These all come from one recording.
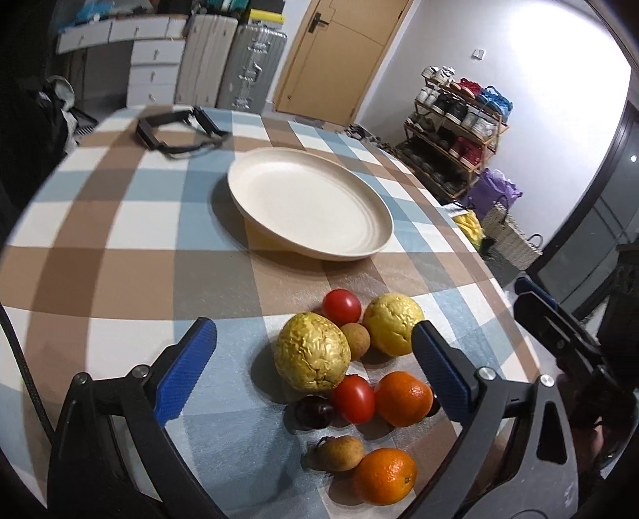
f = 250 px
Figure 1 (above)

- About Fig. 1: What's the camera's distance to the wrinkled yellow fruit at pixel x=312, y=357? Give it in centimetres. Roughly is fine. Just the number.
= 12
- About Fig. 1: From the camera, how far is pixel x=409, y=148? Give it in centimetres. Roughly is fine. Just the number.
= 169
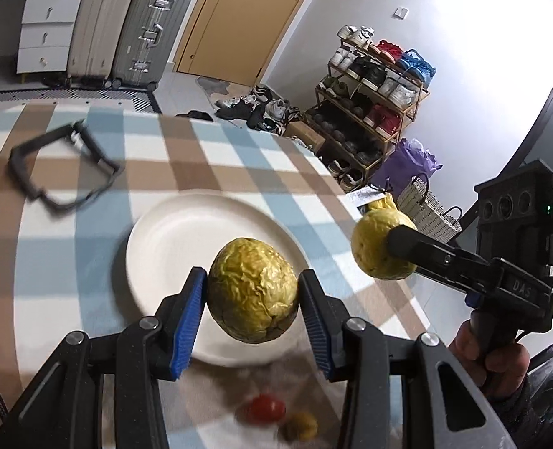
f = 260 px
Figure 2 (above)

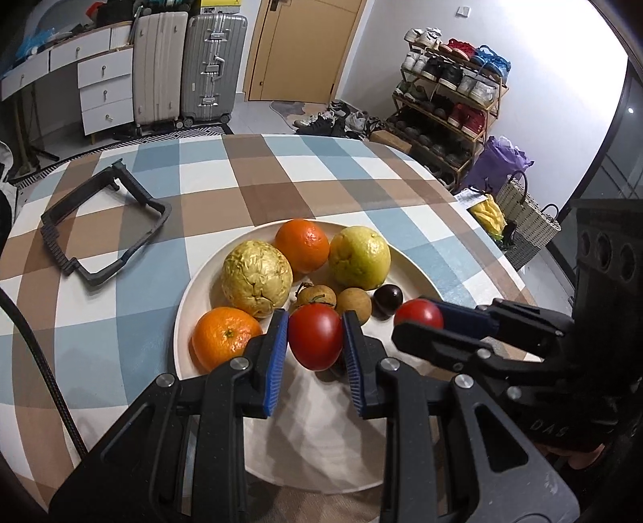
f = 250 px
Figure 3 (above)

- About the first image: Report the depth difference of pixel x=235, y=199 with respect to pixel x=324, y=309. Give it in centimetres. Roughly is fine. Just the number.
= 3
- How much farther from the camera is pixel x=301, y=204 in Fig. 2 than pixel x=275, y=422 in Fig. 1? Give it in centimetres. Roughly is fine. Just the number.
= 31
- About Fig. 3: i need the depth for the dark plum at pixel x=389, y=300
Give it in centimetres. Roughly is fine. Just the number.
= 18
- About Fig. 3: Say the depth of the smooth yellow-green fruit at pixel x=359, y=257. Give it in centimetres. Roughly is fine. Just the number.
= 17
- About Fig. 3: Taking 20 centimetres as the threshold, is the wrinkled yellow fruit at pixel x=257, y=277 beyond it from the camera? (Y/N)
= N
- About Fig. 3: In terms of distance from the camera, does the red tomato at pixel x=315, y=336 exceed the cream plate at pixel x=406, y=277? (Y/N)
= N
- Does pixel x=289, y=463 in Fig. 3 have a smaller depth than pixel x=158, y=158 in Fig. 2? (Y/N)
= Y
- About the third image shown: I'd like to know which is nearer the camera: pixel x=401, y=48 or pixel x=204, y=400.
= pixel x=204, y=400
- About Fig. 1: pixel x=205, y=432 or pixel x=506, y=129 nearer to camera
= pixel x=205, y=432
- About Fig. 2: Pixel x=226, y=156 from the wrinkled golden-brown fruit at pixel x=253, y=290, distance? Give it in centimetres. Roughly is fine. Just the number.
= 36
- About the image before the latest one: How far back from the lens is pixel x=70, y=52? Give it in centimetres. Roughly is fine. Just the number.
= 85
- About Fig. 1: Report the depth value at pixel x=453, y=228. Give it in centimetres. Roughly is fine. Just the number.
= 44
